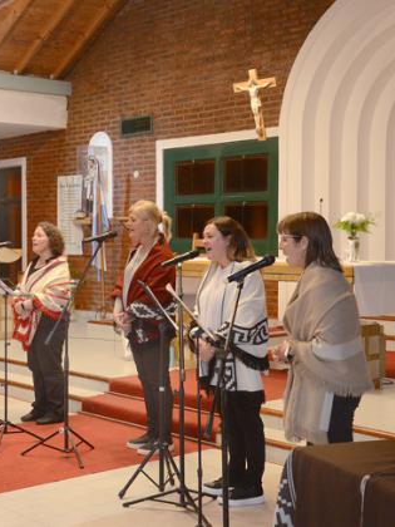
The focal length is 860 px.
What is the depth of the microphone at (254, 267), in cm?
342.2
